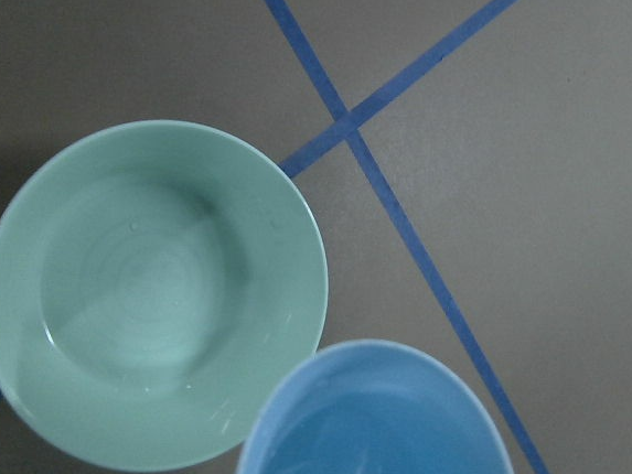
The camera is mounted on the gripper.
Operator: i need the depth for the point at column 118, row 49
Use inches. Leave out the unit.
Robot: 8.3
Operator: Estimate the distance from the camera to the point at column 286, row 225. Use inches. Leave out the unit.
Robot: 8.2
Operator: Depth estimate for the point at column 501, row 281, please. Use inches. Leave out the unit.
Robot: 12.8
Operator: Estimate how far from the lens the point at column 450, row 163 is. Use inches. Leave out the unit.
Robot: 12.0
